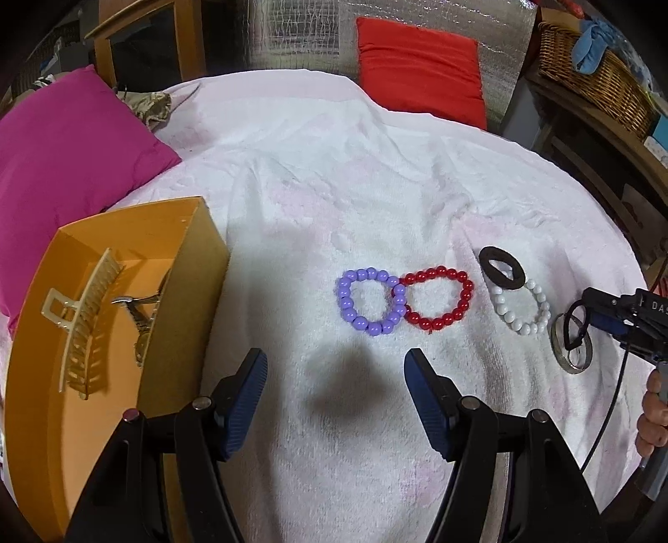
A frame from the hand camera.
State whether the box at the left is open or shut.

open

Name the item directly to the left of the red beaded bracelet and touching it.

the purple beaded bracelet

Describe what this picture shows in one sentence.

Black gripper jaws reach over a white cloth holding beaded bracelets, dark bands and an open yellow-orange box of hair clips, with a pink and a red cushion behind and a second gripper at the right.

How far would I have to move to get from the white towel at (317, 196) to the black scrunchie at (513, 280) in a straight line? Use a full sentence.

Going straight from the white towel at (317, 196) to the black scrunchie at (513, 280) covers 19.2 cm.

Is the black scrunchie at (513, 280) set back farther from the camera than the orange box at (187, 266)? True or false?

true

